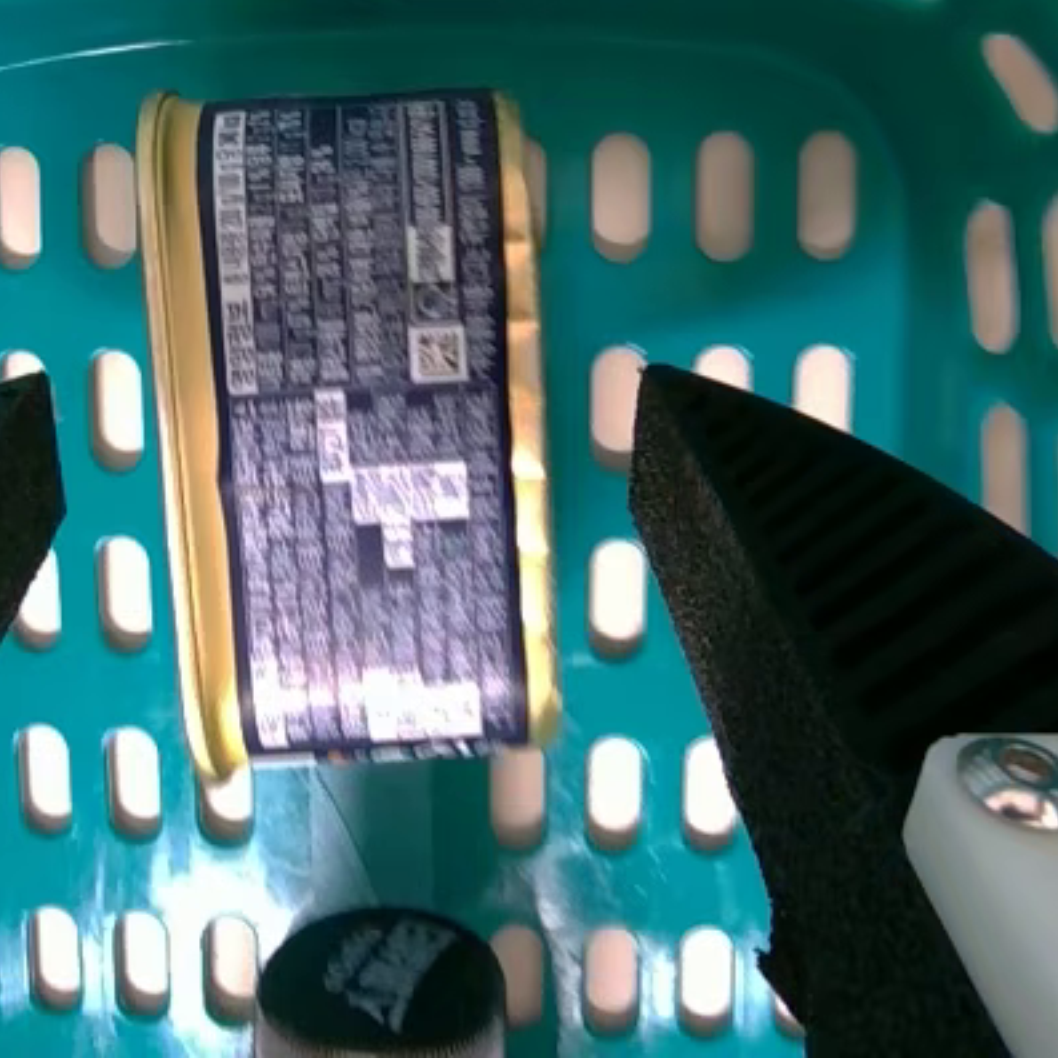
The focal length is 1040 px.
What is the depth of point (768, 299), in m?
0.179
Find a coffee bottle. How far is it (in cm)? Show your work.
Position in the image: (379, 992)
Edges: (259, 982), (502, 982)
Span in pixels = 502 - 259 = 243 px
Real span: about 4.3 cm
Depth = focal length * real span / span in pixels = 1040 * 4.3 / 243 = 18.4 cm
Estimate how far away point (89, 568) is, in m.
0.195
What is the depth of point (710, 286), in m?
0.179
